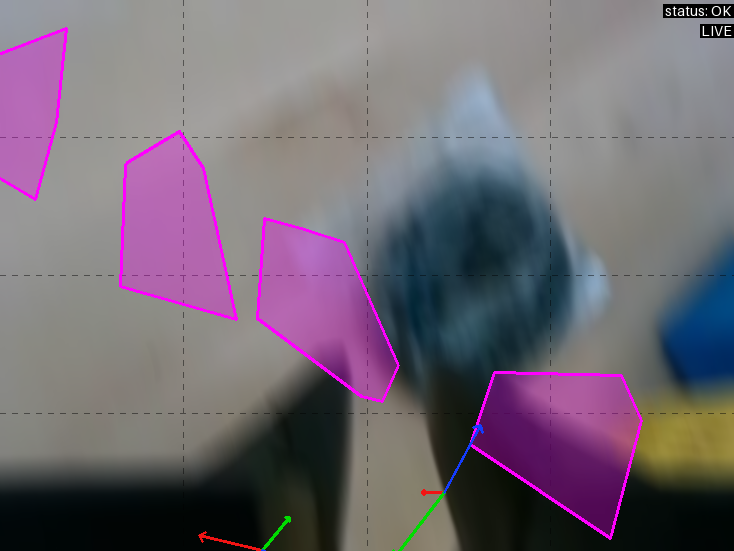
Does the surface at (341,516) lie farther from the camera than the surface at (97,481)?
Yes.
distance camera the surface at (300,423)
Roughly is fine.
7 cm.
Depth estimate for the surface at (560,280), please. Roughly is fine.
19 cm.
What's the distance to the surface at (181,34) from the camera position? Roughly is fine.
15 cm.
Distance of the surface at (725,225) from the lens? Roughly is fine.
27 cm.
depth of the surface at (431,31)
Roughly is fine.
20 cm.
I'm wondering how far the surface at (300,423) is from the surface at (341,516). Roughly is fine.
3 cm.
